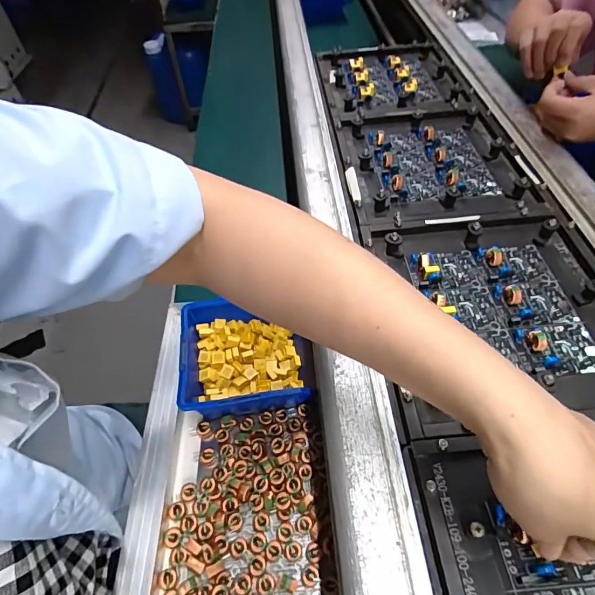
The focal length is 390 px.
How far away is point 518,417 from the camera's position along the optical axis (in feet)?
0.533

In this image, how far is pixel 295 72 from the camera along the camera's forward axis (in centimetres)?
62.7

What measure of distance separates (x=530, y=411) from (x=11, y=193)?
0.223 meters

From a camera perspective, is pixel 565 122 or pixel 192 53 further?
pixel 192 53

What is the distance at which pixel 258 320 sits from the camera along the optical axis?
43.5 cm

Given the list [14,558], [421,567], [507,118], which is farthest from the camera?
[507,118]

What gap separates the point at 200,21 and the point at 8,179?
1861mm

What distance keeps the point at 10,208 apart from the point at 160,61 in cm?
204.8

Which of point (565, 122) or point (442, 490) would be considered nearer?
point (442, 490)

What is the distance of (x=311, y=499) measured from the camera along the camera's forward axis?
34.1 cm

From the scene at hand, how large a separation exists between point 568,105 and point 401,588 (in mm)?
495

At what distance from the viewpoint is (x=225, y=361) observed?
40.0cm

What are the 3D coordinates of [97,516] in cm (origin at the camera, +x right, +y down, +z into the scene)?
(-11.1, 12.2, 21.6)

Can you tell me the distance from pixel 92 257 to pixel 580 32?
1.890 feet

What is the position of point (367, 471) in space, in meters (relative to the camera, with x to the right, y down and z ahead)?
(0.046, 0.114, 0.254)

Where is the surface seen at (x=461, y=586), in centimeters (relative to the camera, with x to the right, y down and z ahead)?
(9.2, 16.2, 21.6)

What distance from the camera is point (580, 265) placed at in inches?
14.39

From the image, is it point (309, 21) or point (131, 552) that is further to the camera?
point (309, 21)

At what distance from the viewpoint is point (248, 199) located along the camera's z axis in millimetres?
215

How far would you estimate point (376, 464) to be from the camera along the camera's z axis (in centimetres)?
25.6

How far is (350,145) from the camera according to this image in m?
0.509

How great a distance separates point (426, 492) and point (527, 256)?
251mm

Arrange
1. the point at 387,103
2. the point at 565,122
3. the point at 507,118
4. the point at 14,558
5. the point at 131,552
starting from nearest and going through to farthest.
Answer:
the point at 14,558, the point at 131,552, the point at 565,122, the point at 507,118, the point at 387,103
